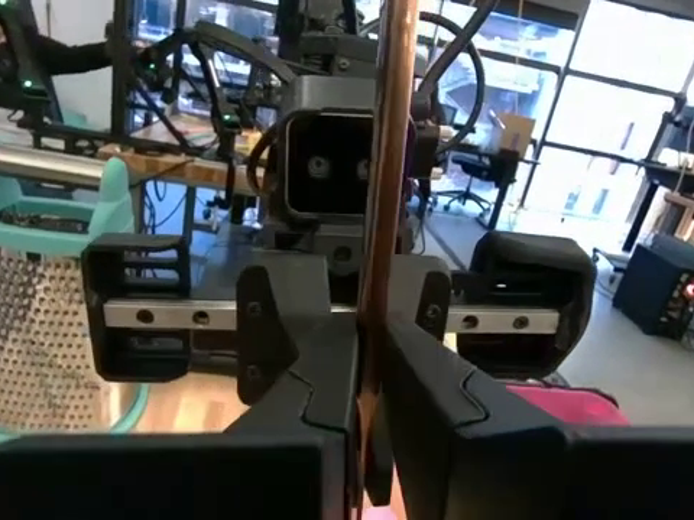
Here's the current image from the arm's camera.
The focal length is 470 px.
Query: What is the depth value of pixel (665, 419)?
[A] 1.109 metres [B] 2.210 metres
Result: [B]
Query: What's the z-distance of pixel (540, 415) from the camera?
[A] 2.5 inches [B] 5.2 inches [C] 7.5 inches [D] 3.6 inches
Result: [A]
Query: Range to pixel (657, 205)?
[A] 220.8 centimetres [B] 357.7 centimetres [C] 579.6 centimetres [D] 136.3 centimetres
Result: [B]
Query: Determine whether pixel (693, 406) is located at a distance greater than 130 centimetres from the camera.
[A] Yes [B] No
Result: [A]
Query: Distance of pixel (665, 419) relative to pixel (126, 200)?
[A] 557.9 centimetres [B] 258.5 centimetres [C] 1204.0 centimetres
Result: [B]
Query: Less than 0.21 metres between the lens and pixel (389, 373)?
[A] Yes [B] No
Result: [A]
